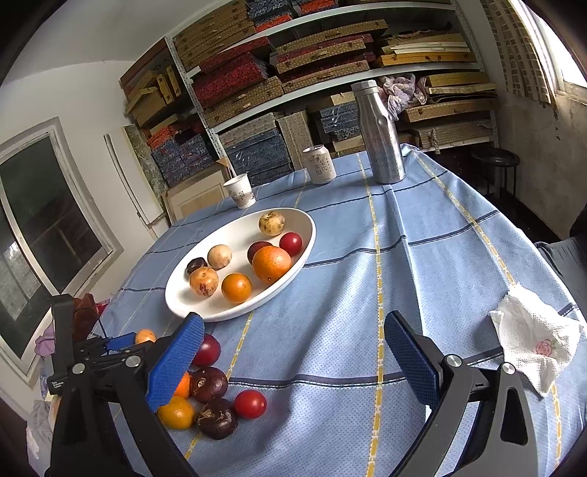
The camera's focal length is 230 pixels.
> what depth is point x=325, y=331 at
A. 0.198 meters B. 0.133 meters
A
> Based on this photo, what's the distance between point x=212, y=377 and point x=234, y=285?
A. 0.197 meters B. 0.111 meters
B
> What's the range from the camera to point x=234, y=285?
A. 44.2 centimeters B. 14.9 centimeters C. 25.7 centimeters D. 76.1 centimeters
C
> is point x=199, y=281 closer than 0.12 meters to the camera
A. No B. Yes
A
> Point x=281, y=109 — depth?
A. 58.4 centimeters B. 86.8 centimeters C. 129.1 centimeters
C
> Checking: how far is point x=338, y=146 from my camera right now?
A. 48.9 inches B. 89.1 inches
A
